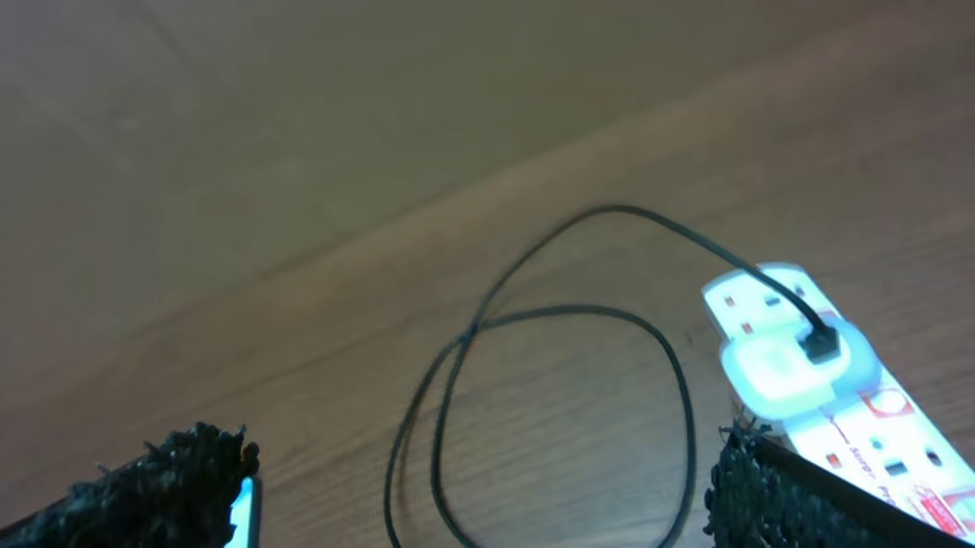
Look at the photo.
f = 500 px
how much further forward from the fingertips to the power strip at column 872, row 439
12.2 centimeters
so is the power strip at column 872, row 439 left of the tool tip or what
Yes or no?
No
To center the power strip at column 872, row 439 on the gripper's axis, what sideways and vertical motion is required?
Right: 19.9 centimeters / down: 11.1 centimeters
